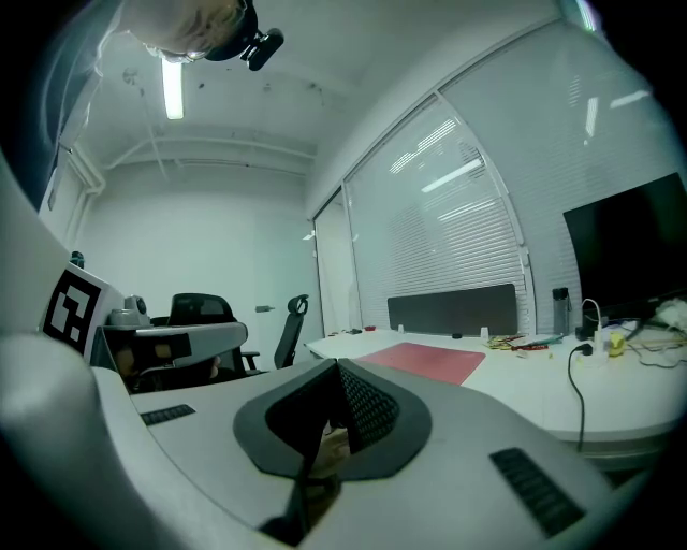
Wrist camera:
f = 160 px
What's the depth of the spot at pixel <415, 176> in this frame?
0.98 metres
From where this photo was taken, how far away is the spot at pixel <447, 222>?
0.82 metres
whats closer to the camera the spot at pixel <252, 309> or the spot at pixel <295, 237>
The spot at pixel <252, 309>
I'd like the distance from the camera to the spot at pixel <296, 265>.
2.20 metres
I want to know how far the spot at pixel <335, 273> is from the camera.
2.25 metres
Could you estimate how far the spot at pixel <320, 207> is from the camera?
2.22 metres
